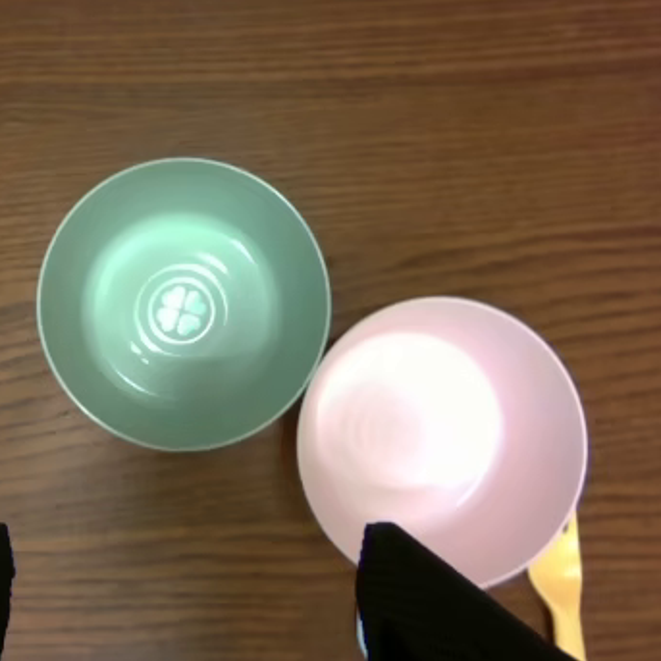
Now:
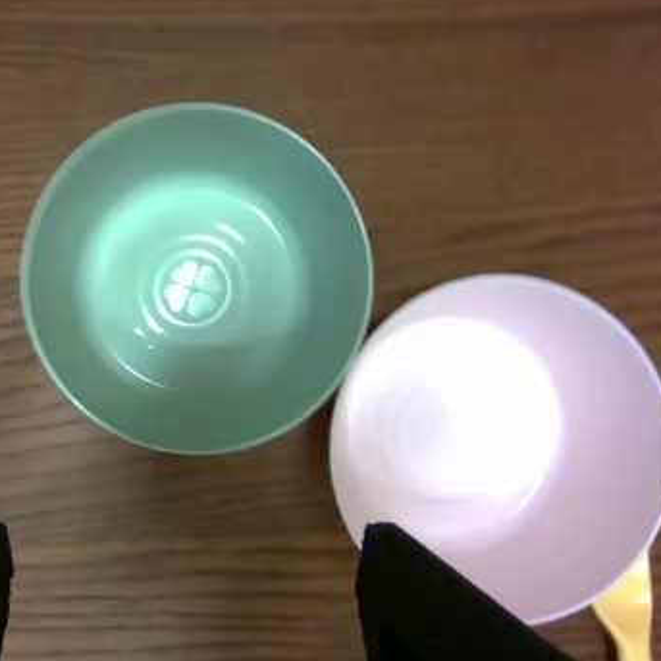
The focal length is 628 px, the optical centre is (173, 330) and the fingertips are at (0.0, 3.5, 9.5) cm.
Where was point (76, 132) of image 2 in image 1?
[77, 176]
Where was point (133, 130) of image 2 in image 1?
[129, 179]
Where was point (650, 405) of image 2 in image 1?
[568, 410]
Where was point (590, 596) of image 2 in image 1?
[518, 566]
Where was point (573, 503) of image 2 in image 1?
[509, 493]
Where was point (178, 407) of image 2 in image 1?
[169, 412]
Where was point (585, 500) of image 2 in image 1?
[519, 489]
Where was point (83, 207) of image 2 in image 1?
[87, 243]
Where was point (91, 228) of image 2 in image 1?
[94, 260]
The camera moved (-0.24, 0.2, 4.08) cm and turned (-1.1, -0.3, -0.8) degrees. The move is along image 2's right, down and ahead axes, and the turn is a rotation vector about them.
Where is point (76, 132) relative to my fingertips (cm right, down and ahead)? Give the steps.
In image 1: (77, 176)
Lens distortion: small
Corrected for the turn = (77, 176) rotated by (1.1, 0.3, 0.8) degrees = (82, 162)
Disparity in y = 162 - 132 = 30 px
Pixels from centre = 162 - 330 = -168 px
Depth = (focal length * move down - pixels from centre * move ahead) / disparity = (628 * 0.2 - (-168) * 4.08) / 30 = (125.6 - (-685.44)) / 30 = 811.04 / 30 = 27.0 cm
Right of the camera = (x - centre x) * depth / focal length = (76 - 173) * 27.0 / 628 = -4.2 cm
Down from the camera = (y - centre y) * depth / focal length = (132 - 330) * 27.0 / 628 = -8.5 cm
Offset = (right, down, depth) - fingertips = (-4.2, -8.5, 27.0) - (0.0, 3.5, 9.5) = (-4.2, -12.0, 17.5) cm
Would the fingertips close on that exact spot? no
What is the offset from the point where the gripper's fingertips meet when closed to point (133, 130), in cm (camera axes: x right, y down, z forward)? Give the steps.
In image 1: (129, 179)
Lens distortion: small
Corrected for the turn = (129, 179) rotated by (1.1, 0.3, 0.8) degrees = (134, 166)
Disparity in y = 166 - 130 = 36 px
Pixels from centre = 166 - 330 = -164 px
Depth = (focal length * move down - pixels from centre * move ahead) / disparity = (628 * 0.2 - (-164) * 4.08) / 36 = (125.6 - (-669.12)) / 36 = 794.72 / 36 = 22.1 cm
Right of the camera = (x - centre x) * depth / focal length = (133 - 173) * 22.1 / 628 = -1.4 cm
Down from the camera = (y - centre y) * depth / focal length = (130 - 330) * 22.1 / 628 = -7.0 cm
Offset = (right, down, depth) - fingertips = (-1.4, -7.0, 22.1) - (0.0, 3.5, 9.5) = (-1.4, -10.5, 12.6) cm
Would the fingertips close on that exact spot? no
